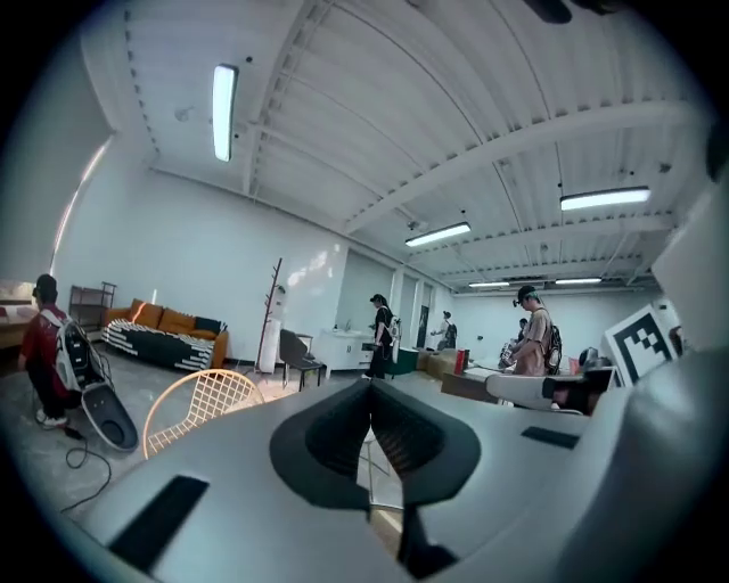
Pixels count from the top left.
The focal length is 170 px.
(1) camera to point 492,259 distance pls
A rough figure will do. Tell me briefly.
Solution: About 3.4 metres from the camera.
(2) Report the point-to-point distance between point 293,153 and point 220,204. A rough figure will do. Tell me briefly.
Solution: approx 1.6 metres
(3) Depth check: which is nearer the camera, point 223,334 or point 482,368? Tell me briefly.
Solution: It's point 482,368.
(4) Can you measure point 492,259 to point 482,368? A rough figure will do. Tell me briefly.
Solution: approx 3.0 metres
(5) How far is point 205,312 from where the picture was taken? A rough figure will do. Tell me briefly.
Solution: 2.1 metres.
(6) Tell me if point 272,189 is farther away than point 293,153.
Solution: Yes
